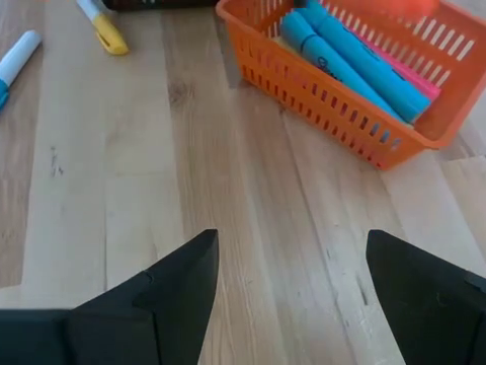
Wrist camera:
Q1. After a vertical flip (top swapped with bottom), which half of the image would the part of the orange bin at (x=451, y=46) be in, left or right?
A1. right

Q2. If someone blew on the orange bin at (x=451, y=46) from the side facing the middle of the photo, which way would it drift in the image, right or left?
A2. right

